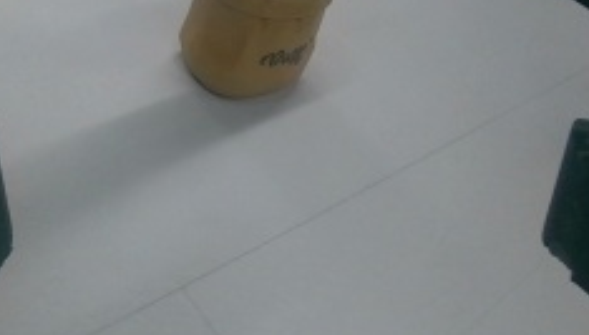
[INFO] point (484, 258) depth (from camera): 0.32 metres.
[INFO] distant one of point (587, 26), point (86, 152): Point (587, 26).
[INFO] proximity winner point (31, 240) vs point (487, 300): Point (31, 240).
